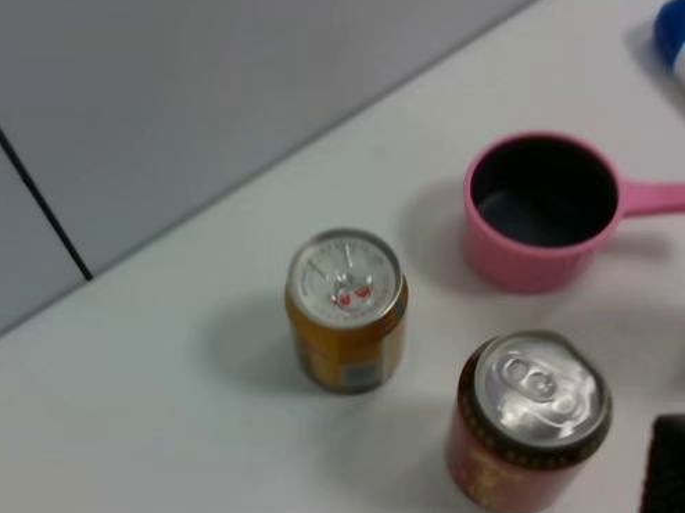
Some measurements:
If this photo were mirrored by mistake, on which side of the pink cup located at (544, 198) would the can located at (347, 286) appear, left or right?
right

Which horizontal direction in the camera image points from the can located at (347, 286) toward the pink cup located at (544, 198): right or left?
right

